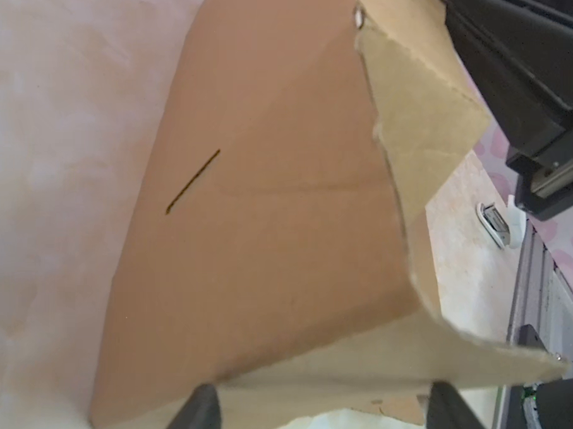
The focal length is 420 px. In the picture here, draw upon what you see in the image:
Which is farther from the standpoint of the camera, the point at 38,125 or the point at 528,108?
the point at 38,125

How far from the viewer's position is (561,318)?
54.6 cm

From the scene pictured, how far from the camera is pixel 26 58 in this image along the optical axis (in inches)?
7.69

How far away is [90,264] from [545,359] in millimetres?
166

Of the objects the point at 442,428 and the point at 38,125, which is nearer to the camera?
the point at 442,428

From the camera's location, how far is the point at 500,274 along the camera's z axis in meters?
0.467

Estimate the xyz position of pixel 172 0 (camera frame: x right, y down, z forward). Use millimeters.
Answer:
(-74, -131, 271)

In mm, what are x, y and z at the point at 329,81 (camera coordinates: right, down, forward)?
(10, -29, 94)

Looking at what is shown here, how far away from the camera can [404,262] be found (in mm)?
66

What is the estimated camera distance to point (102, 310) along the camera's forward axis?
18.2 centimetres

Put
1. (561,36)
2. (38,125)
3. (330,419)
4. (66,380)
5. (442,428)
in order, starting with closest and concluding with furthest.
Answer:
(442,428), (561,36), (66,380), (38,125), (330,419)

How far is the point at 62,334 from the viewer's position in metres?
0.171

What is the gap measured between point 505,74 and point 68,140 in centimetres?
18.2

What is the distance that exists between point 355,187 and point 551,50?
0.292ft

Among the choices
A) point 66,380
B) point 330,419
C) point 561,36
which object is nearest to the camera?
point 561,36

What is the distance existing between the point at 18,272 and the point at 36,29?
109 millimetres

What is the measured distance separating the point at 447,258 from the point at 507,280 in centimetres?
13.1

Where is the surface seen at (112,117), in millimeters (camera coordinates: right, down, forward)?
(-85, -46, 214)

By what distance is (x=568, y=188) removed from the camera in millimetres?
152

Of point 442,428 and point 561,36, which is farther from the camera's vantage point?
point 561,36

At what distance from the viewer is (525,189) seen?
168mm

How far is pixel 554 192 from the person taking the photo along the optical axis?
6.22 inches

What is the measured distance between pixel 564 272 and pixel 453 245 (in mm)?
341
